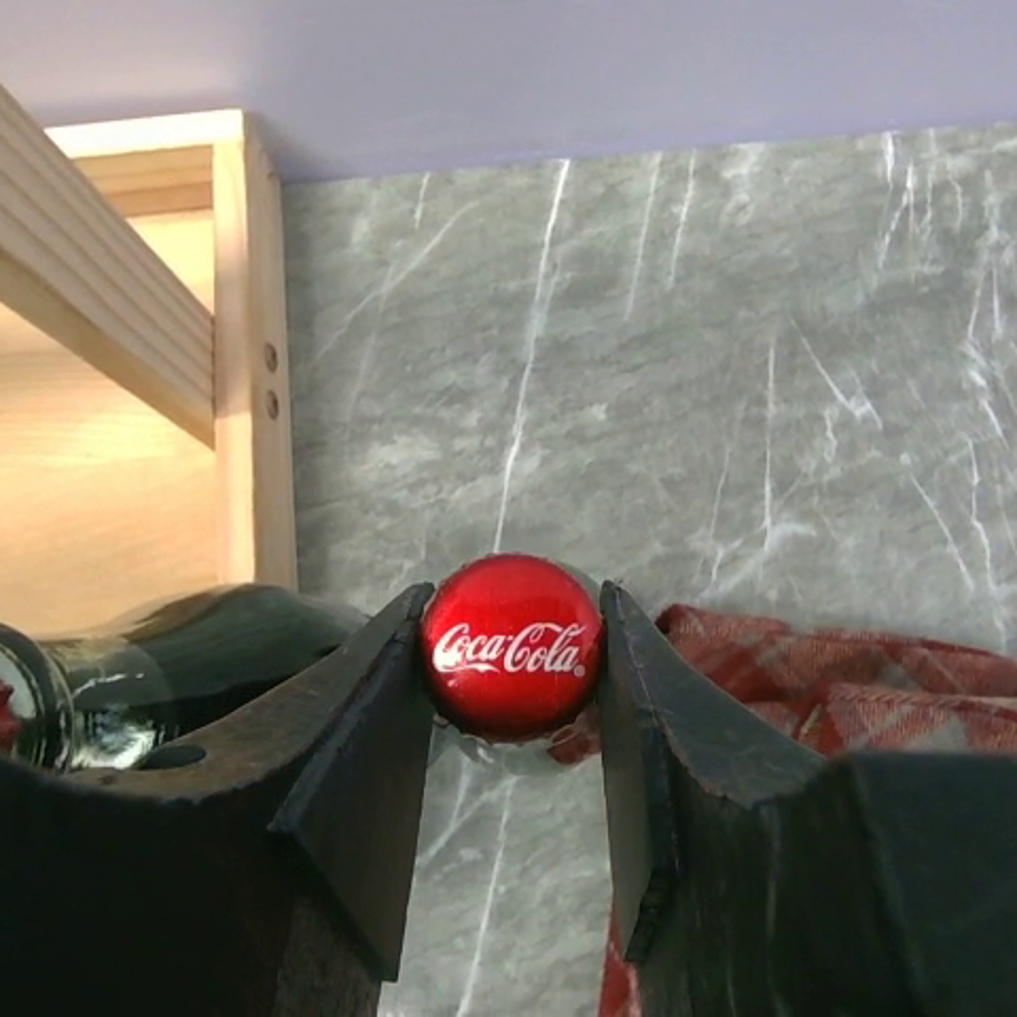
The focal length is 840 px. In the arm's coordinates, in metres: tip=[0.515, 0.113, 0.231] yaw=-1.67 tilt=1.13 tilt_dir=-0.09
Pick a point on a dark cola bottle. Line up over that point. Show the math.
Dark cola bottle: at (513, 643)
Where the gripper would land: (516, 607)
Gap right in the image ≈ 0.002 m
Gap up in the image ≈ -0.009 m
Image right, in the arm's axes = (cos(yaw), sin(yaw)) = (cos(-1.67), sin(-1.67)) = (-0.099, -0.995)
Image up, in the arm's axes = (-sin(yaw), cos(yaw)) = (0.995, -0.099)
Move = gap right × image right + gap up × image up = 0.002 × (-0.099, -0.995) + (-0.009) × (0.995, -0.099) = (-0.009, -0.001) m
New position = tip + move = (0.515, 0.113) + (-0.009, -0.001) = (0.506, 0.112) m
Distance to move = √((-0.009)² + (-0.001)²) = 0.009 m
Already lined up (within 0.02 m)? 0.009 < 0.02, so yes
